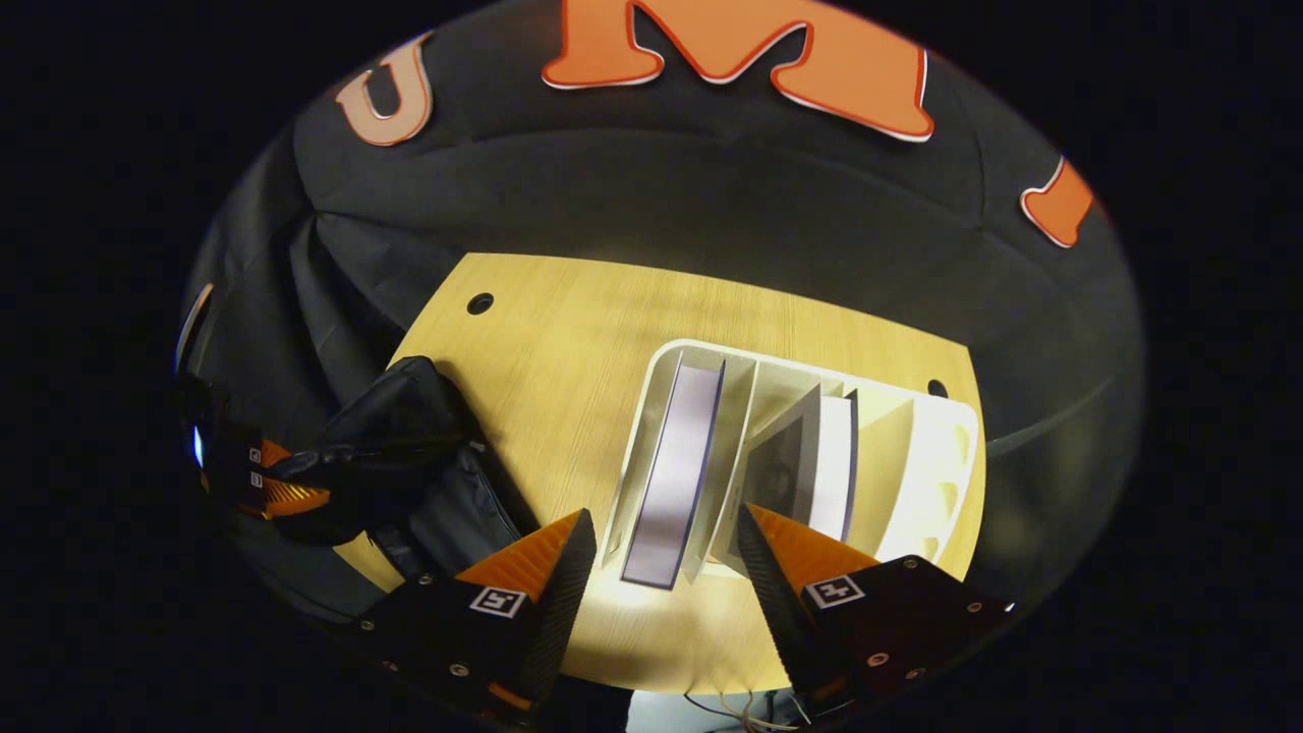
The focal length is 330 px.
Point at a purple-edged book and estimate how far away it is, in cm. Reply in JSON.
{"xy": [677, 473], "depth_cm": 19.6}
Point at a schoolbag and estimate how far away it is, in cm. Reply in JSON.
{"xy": [407, 448], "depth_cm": 34.0}
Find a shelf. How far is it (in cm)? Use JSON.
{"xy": [916, 489], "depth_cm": 21.8}
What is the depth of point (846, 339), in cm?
48.1
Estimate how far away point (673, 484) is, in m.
0.19
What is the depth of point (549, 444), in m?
0.42
